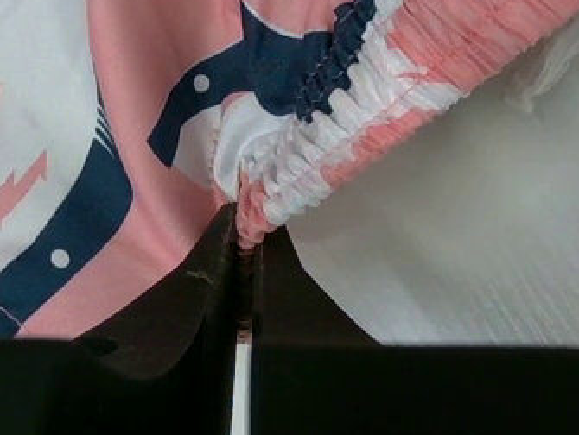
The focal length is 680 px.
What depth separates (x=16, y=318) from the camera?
6.47 inches

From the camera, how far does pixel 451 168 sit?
162mm

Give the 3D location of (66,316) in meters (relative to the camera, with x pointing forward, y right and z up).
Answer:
(0.161, -0.053, -0.023)

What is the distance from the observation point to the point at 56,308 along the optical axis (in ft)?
0.530

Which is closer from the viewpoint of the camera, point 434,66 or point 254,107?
point 434,66

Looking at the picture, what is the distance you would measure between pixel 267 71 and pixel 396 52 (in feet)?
0.110

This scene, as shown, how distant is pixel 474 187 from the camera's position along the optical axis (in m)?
0.166

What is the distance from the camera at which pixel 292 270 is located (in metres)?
0.105

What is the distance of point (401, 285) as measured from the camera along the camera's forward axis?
0.607 ft

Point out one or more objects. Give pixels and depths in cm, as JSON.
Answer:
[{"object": "waistband", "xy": [453, 19], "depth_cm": 10.8}]

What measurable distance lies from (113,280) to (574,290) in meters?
0.114

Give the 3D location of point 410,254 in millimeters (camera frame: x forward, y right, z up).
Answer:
(180, 31, -9)

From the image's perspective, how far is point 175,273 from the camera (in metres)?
0.104

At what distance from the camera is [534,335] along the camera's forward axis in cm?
18.0

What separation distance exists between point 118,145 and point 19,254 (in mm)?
38

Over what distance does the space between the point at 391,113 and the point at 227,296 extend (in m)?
0.043

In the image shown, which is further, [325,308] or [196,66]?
[196,66]

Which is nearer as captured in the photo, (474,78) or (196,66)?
(474,78)
